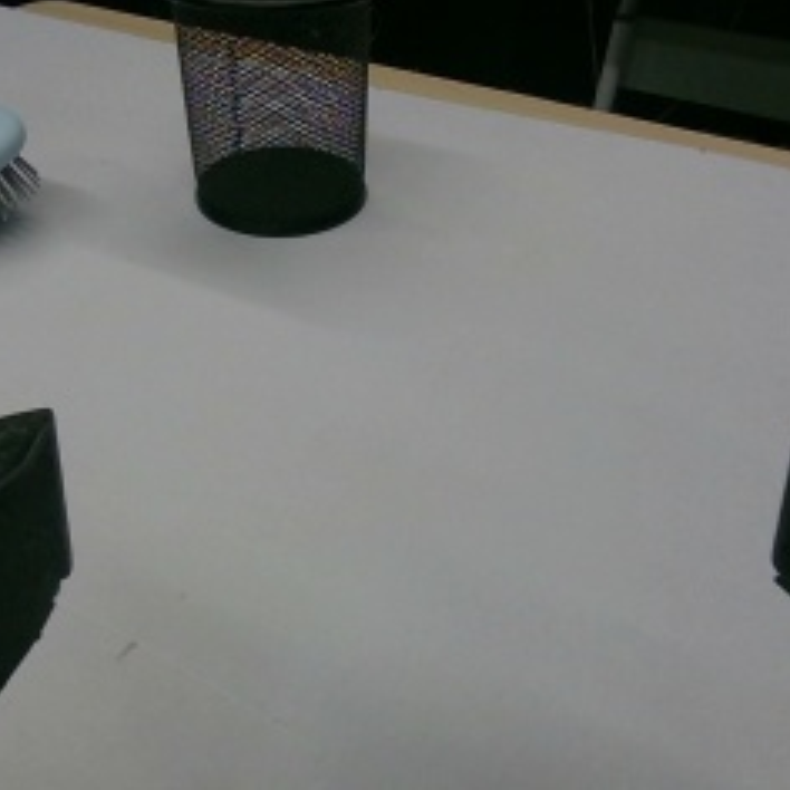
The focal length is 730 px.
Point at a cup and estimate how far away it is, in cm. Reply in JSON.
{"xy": [272, 45], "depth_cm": 27.5}
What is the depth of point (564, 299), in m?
0.299
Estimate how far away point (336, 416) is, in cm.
24.6
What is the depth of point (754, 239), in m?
0.339
